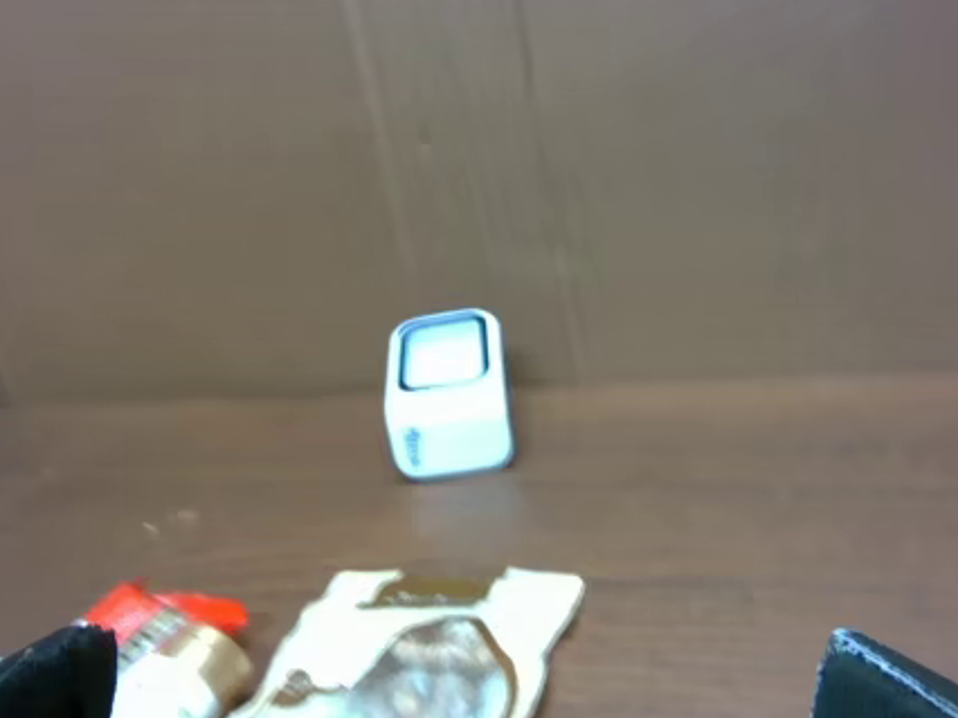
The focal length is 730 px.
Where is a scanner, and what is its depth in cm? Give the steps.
Position in the image: (448, 395)
Endpoints: (385, 401), (507, 387)
Apparent size = √((507 − 385)² + (401 − 387)²) = 123 px
True size ≈ 9.3 cm
Depth = focal length × true size ÷ apparent size = 730 × 9.3 ÷ 123 = 55.2 cm
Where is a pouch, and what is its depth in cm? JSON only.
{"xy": [419, 674], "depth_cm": 34.1}
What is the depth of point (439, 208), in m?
0.646
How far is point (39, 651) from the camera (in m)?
0.082
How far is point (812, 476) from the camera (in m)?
0.467
